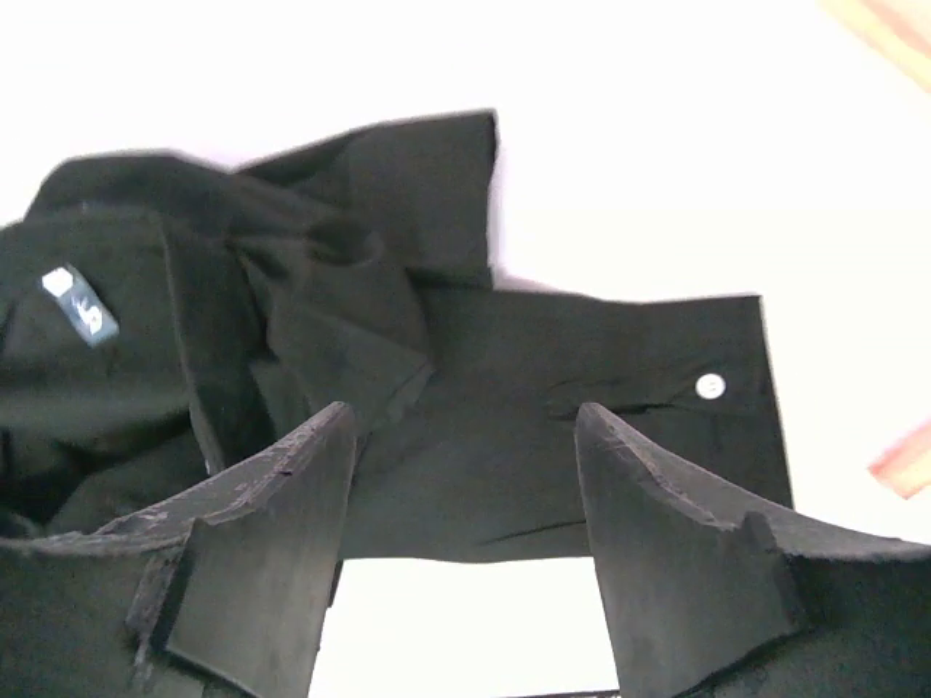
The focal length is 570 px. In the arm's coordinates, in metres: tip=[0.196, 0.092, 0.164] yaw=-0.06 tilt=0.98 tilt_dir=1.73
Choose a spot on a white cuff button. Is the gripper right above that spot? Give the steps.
White cuff button: pixel (709, 386)
Spot straight below the gripper: (550, 396)
Gap right in the image ≈ 0.076 m
Gap up in the image ≈ 0.006 m
Image right, in the arm's axes = (cos(yaw), sin(yaw)) = (cos(-0.06), sin(-0.06)) = (0.998, -0.060)
Image up, in the arm's axes = (-sin(yaw), cos(yaw)) = (0.060, 0.998)
Move = gap right × image right + gap up × image up = 0.076 × (0.998, -0.060) + 0.006 × (0.060, 0.998) = (0.076, 0.001) m
Target = tip + move = (0.196, 0.092) + (0.076, 0.001) = (0.272, 0.093) m
Distance to move = √(0.076² + 0.001²) = 0.076 m
Lined up (within 0.02 m)? 0.076 ≥ 0.02, so no
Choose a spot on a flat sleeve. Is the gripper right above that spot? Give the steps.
Flat sleeve: pixel (582, 380)
Spot straight below the gripper: (550, 396)
Gap right in the image ≈ 0.016 m
Gap up in the image ≈ 0.008 m
Image right, in the arm's axes = (cos(yaw), sin(yaw)) = (cos(-0.06), sin(-0.06)) = (0.998, -0.060)
Image up, in the arm's axes = (-sin(yaw), cos(yaw)) = (0.060, 0.998)
Move = gap right × image right + gap up × image up = 0.016 × (0.998, -0.060) + 0.008 × (0.060, 0.998) = (0.016, 0.007) m
Target = tip + move = (0.196, 0.092) + (0.016, 0.007) = (0.212, 0.099) m
Distance to move = √(0.016² + 0.007²) = 0.017 m
Lined up (within 0.02 m)? 0.017 < 0.02, so yes
